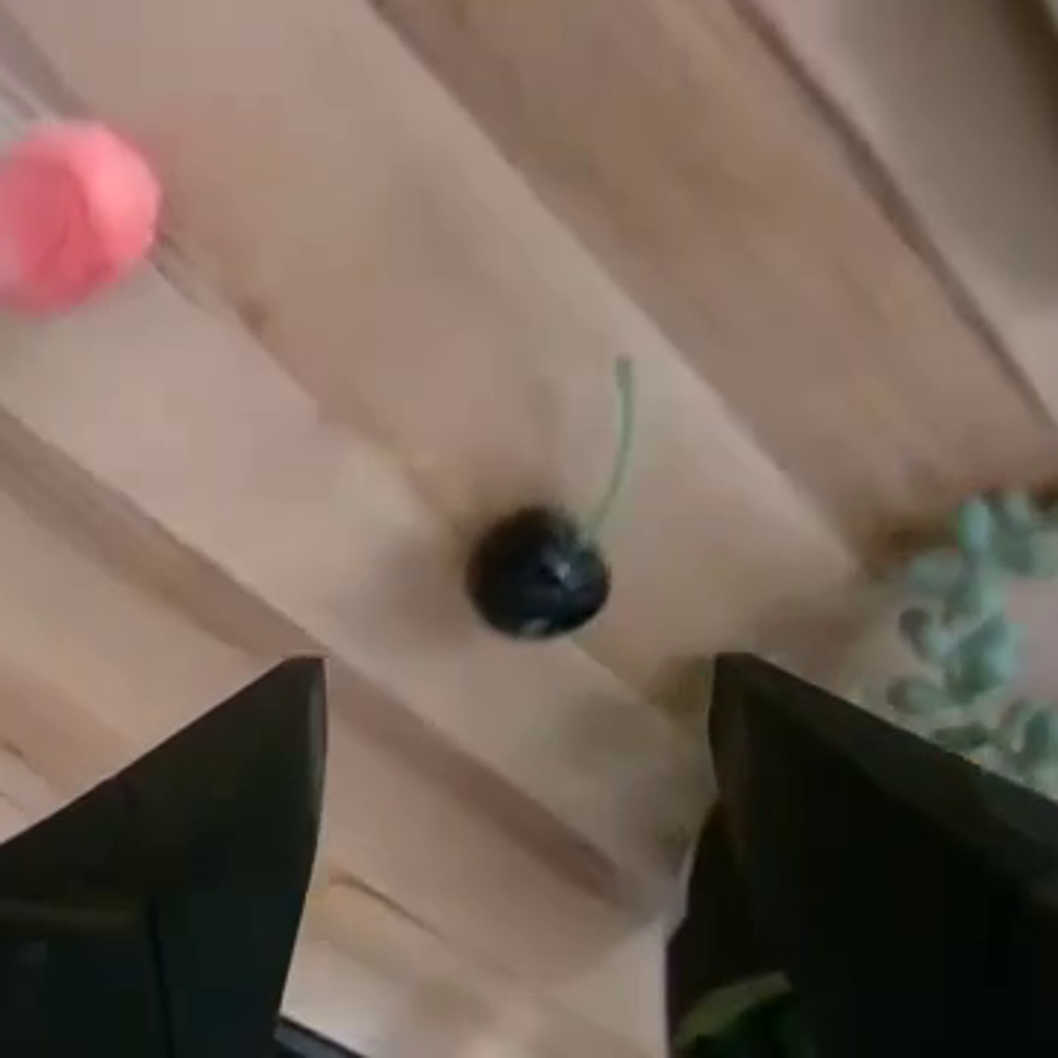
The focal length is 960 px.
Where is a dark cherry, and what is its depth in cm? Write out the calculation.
Position in the image: (536, 568)
Edge pixels: (482, 617), (588, 538)
Size in pixels = sqrt((588 - 482)^2 + (617 - 538)^2) = 132 px
Physical size ≈ 2.4 cm
Depth = focal length * physical size / size in pixels = 960 * 2.4 / 132 = 17.5 cm
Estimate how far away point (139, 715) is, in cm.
19.8
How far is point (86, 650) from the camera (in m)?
0.19
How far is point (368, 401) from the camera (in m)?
0.17
